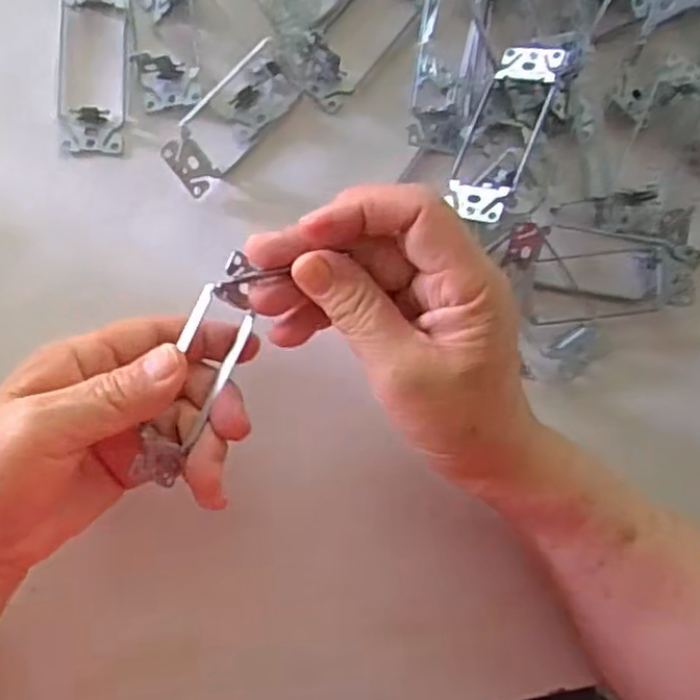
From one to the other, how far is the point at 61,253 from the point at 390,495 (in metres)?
0.23

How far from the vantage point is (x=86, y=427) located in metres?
0.28

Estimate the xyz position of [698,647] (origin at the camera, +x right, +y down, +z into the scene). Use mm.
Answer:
(156, 135, 332)

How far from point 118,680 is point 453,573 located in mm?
191

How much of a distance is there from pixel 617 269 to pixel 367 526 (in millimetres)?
205

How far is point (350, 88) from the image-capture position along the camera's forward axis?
42.4 cm

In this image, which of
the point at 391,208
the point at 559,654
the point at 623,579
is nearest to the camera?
the point at 391,208

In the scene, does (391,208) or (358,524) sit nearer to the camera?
(391,208)

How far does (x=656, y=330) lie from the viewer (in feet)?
1.37

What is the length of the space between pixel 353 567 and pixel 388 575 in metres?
0.02

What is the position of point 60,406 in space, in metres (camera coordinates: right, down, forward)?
(-0.112, 0.022, 0.273)

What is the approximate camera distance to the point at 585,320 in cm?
40.8

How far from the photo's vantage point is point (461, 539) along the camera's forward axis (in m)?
0.40

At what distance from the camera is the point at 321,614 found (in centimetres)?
41.3

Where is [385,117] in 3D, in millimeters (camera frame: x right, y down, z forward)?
(19, -132, 425)

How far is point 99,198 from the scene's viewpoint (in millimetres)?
396

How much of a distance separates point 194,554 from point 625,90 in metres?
0.37

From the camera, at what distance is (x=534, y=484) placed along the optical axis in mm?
321

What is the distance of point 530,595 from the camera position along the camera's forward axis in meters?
0.38

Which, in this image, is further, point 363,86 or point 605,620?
point 363,86

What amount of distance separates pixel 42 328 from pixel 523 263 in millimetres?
264

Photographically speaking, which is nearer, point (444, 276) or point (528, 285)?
point (444, 276)

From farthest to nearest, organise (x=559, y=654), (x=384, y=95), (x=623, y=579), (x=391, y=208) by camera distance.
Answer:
(x=384, y=95) > (x=559, y=654) > (x=623, y=579) > (x=391, y=208)
